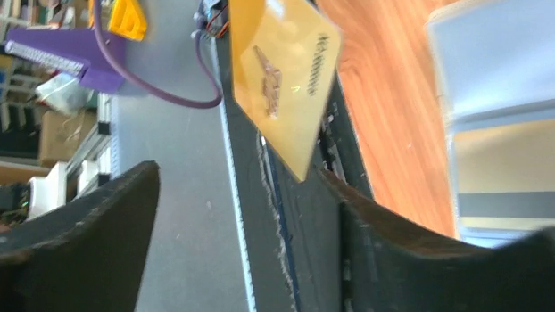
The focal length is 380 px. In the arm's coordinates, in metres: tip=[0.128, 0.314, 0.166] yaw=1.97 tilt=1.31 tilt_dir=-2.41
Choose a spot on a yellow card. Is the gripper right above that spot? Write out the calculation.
Yellow card: pixel (283, 74)
Where the gripper would land: (429, 194)
Offset right in the image ~ 0.034 m (as if seen from straight overhead; perspective puts the point's pixel left of the landing spot)
Offset up in the image ~ 0.029 m
Image right, in the arm's axes = (cos(yaw), sin(yaw)) = (cos(1.97), sin(1.97)) = (-0.389, 0.921)
Image up, in the arm's axes = (-sin(yaw), cos(yaw)) = (-0.921, -0.389)
Move = offset right * image right + offset up * image up = 0.034 * (-0.389, 0.921) + 0.029 * (-0.921, -0.389) = (-0.040, 0.020) m
New position = tip + move = (0.128, 0.314) + (-0.040, 0.020) = (0.088, 0.334) m
Length of the move = sqrt((-0.040)**2 + 0.020**2) = 0.045 m
Lined up (within 0.02 m)? 0.045 >= 0.02, so no
